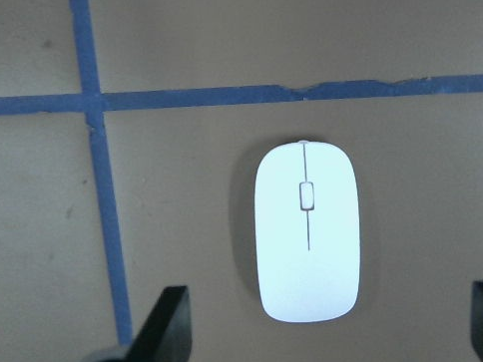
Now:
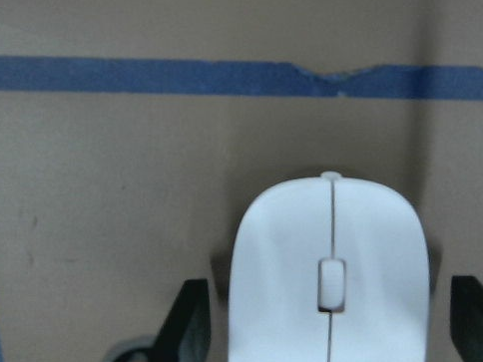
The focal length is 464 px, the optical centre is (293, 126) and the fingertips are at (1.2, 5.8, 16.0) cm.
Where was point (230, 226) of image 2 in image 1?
[250, 173]
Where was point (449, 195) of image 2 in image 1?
[366, 149]
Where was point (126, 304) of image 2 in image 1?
[196, 224]
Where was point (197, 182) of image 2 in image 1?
[232, 151]
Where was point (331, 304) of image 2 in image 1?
[307, 206]
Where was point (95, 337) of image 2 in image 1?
[179, 248]
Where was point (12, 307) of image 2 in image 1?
[132, 236]
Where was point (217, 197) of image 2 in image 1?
[243, 158]
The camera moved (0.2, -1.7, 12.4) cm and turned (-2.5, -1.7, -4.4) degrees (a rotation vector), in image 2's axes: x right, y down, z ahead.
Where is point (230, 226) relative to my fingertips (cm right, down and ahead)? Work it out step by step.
Match in image 1: (250, 173)
Lens distortion: small
Corrected for the turn = (250, 173) rotated by (2.5, 1.7, 4.4) degrees = (261, 150)
Parallax in y = 150 - 226 = -76 px
Pixels from centre = 150 - 126 = 24 px
Depth = (focal length * move down - pixels from centre * move ahead) / parallax = (464 * (-1.7) - 24 * 12.4) / (-76) = (-788.8 - 297.6) / (-76) = -1086.4 / (-76) = 14.3 cm
Right of the camera = (x - centre x) * depth / focal length = (230 - 293) * 14.3 / 464 = -1.9 cm
Down from the camera = (y - centre y) * depth / focal length = (226 - 126) * 14.3 / 464 = 3.1 cm
Offset = (right, down, depth) - fingertips = (-1.9, 3.1, 14.3) - (1.2, 5.8, 16.0) = (-3.1, -2.7, -1.7) cm
Would the fingertips close on that exact spot? no
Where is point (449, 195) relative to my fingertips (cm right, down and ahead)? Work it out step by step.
Match in image 1: (366, 149)
Lens distortion: small
Corrected for the turn = (366, 149) rotated by (2.5, 1.7, 4.4) degrees = (379, 135)
Parallax in x = 379 - 449 = -70 px
Pixels from centre = 379 - 293 = 86 px
Depth = (focal length * move right - pixels from centre * move ahead) / parallax = (464 * 0.2 - 86 * 12.4) / (-70) = (92.8 - 1066.4) / (-70) = -973.6 / (-70) = 13.9 cm
Right of the camera = (x - centre x) * depth / focal length = (449 - 293) * 13.9 / 464 = 4.7 cm
Down from the camera = (y - centre y) * depth / focal length = (195 - 126) * 13.9 / 464 = 2.1 cm
Offset = (right, down, depth) - fingertips = (4.7, 2.1, 13.9) - (1.2, 5.8, 16.0) = (3.5, -3.7, -2.1) cm
Would the fingertips close on that exact spot? no
